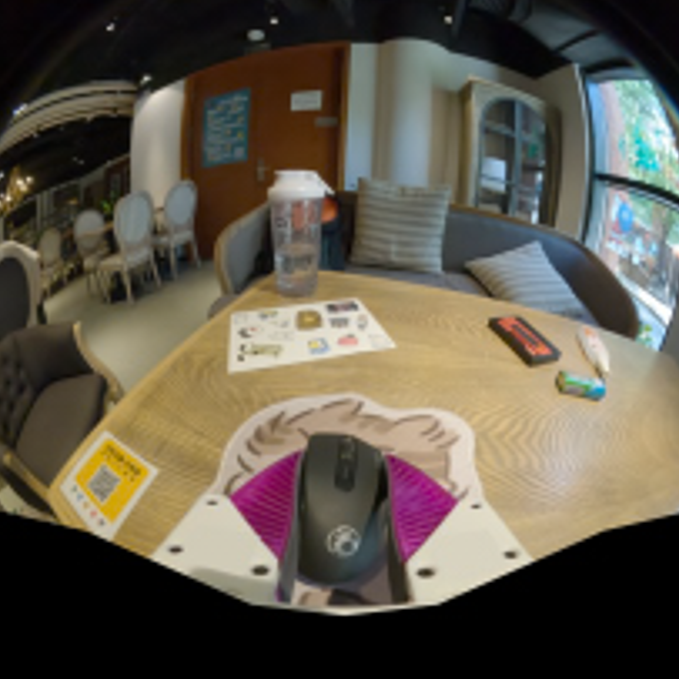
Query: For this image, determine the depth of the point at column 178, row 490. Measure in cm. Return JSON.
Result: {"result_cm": 20.1}
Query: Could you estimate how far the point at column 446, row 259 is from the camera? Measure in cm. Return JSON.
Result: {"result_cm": 130.6}
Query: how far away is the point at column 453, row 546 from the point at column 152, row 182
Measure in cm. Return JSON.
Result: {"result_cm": 408.9}
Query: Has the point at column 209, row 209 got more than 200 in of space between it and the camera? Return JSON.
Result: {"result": false}
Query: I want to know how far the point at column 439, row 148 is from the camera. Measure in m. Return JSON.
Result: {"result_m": 2.086}
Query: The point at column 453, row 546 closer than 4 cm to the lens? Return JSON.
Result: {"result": false}
